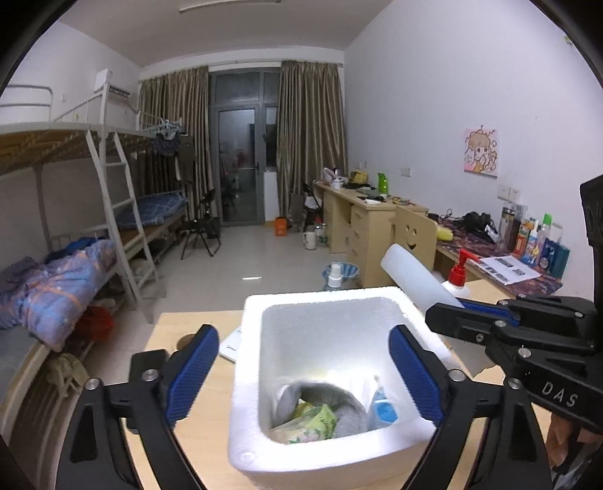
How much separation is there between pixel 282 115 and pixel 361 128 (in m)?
1.21

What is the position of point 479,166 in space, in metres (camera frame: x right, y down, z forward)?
(1.114, -0.606, 1.060)

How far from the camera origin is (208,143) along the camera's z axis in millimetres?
2946

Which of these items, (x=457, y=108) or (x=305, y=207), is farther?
(x=305, y=207)

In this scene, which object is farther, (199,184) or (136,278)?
(199,184)

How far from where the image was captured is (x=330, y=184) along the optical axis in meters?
2.62

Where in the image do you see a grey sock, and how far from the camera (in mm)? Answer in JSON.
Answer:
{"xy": [331, 399], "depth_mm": 223}

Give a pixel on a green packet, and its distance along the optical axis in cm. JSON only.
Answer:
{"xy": [312, 418], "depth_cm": 18.1}

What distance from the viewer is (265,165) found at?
3.41 metres

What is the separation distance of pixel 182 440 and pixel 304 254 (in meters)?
2.49

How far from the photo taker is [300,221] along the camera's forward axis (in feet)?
10.58

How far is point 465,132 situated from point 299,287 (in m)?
1.82

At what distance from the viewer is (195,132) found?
9.186 feet

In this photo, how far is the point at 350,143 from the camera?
3118mm

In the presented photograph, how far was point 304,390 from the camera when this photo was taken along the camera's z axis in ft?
0.83

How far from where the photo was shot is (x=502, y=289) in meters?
0.55

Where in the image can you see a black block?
(145, 365)

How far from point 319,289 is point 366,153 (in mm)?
1897

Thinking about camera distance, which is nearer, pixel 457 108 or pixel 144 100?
pixel 457 108

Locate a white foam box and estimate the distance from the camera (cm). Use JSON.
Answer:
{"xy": [381, 297], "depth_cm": 24.3}

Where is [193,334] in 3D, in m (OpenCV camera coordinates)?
(-0.214, 0.140, 0.402)
